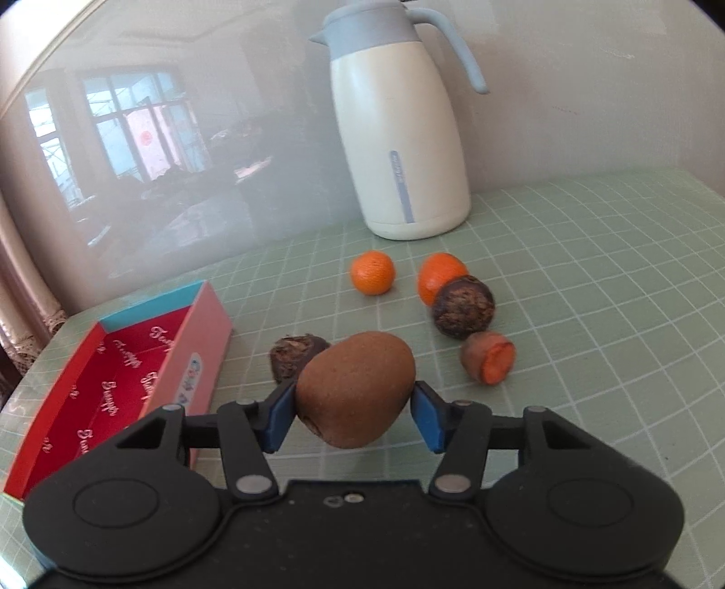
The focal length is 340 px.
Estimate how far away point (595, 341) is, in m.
0.185
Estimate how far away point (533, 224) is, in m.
0.322
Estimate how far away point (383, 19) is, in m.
0.236
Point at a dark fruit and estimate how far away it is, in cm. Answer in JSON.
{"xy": [464, 307], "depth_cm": 21.0}
